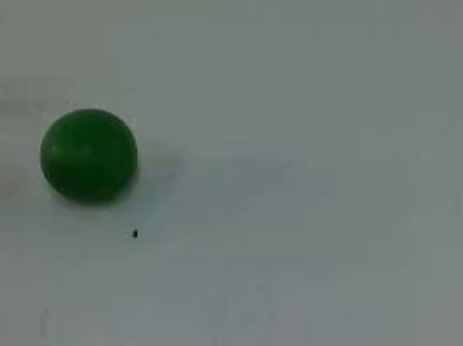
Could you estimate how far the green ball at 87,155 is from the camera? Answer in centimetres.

47.5 cm.

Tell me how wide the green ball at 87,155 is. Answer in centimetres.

4.2 cm.

